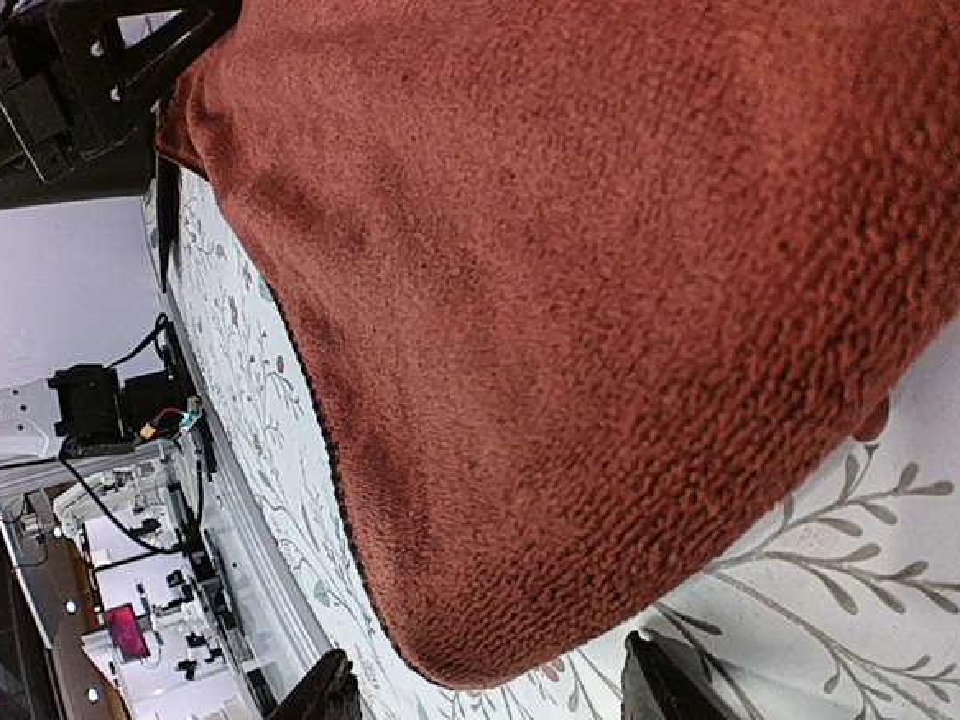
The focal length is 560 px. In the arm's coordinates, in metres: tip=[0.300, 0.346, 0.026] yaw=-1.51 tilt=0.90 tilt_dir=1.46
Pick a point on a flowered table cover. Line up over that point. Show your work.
Flowered table cover: at (845, 628)
Spot straight below the gripper: (577, 620)
Error right in the image ≈ 0.050 m
Error up in the image ≈ 0.027 m
Image right, in the arm's axes = (cos(yaw), sin(yaw)) = (cos(-1.51), sin(-1.51)) = (0.061, -0.998)
Image up, in the arm's axes = (-sin(yaw), cos(yaw)) = (0.998, 0.061)
Move = error right × image right + error up × image up = 0.050 × (0.061, -0.998) + 0.027 × (0.998, 0.061) = (0.030, -0.048) m
New position = tip + move = (0.300, 0.346) + (0.030, -0.048) = (0.330, 0.298) m
Length of the move = √(0.030² + (-0.048)²) = 0.057 m
Lined up to begin with (within 0.02 m)? 0.057 ≥ 0.02, so no
